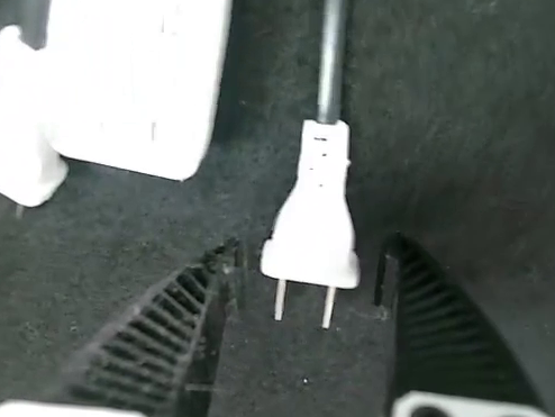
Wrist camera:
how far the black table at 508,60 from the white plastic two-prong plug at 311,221 around 55 mm
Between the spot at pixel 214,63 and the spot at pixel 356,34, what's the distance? around 32 mm
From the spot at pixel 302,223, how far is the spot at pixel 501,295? around 61 mm
